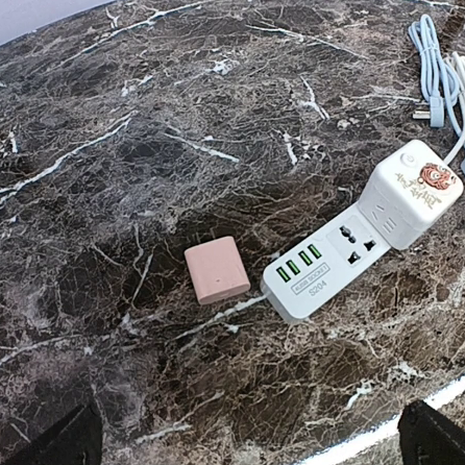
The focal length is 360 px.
**Someone meant to say 'the left one' of the pink block @ (219, 277) and the white power strip @ (328, 260), as the camera sees them, but said 'the right one' by mistake. Which did they intend, the pink block @ (219, 277) or the white power strip @ (328, 260)?**
the pink block

**To tow the white power strip @ (328, 260) farther from the pink block @ (219, 277), which way should the robot drag it, right or left?**
right

